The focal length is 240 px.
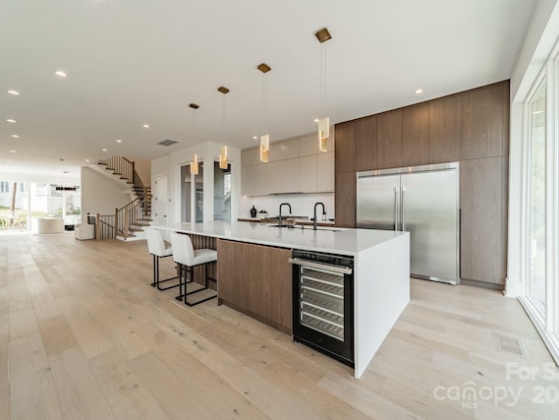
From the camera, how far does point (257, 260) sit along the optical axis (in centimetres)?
223

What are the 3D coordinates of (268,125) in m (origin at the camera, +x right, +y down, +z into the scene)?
(-0.19, -1.65, 4.67)

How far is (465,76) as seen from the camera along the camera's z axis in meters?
2.78

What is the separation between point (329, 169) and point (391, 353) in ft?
11.6

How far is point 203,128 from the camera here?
4921 millimetres

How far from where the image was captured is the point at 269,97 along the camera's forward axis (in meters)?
3.49

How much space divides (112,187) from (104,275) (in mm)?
7778

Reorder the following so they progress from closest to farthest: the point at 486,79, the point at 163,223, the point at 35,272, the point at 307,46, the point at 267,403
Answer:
the point at 267,403, the point at 307,46, the point at 486,79, the point at 35,272, the point at 163,223

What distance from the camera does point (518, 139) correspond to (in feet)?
8.93

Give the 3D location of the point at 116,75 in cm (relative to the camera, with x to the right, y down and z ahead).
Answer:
(-192, -160, 294)

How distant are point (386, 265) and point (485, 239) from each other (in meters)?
2.14

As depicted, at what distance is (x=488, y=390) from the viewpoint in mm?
1395

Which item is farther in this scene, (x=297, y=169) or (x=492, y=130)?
(x=297, y=169)

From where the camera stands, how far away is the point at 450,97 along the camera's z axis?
3241 mm

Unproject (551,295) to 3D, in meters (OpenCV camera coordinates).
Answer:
(2.30, 0.72, 1.87)

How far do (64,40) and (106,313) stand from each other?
2.69 meters

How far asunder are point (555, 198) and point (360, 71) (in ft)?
7.32

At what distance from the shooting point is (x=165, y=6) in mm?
1905

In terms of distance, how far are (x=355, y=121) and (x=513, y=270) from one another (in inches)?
124

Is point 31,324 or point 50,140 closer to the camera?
point 31,324

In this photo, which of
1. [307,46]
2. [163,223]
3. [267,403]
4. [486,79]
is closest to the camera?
[267,403]

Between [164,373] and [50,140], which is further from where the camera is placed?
[50,140]

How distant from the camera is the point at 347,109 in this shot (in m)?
3.81
